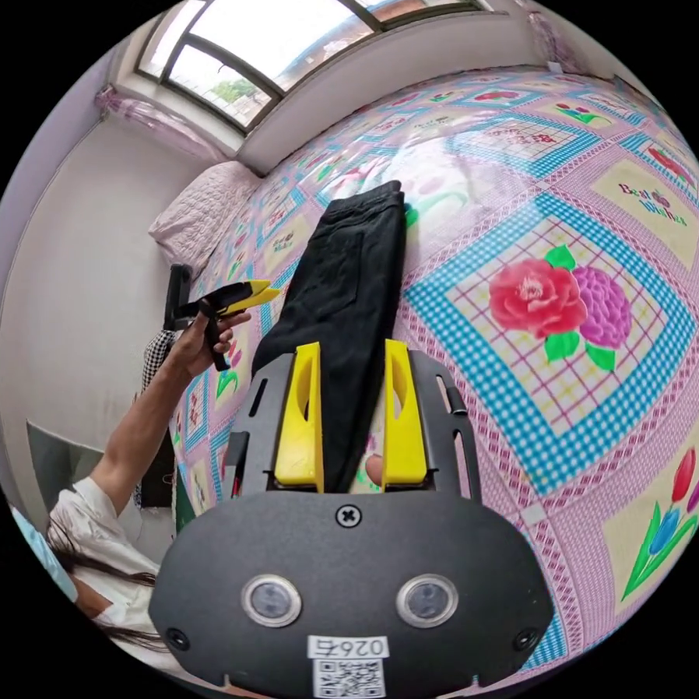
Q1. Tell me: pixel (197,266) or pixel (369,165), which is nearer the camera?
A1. pixel (369,165)

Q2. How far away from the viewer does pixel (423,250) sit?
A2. 0.250 m

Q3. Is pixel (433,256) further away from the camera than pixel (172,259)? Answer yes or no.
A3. no

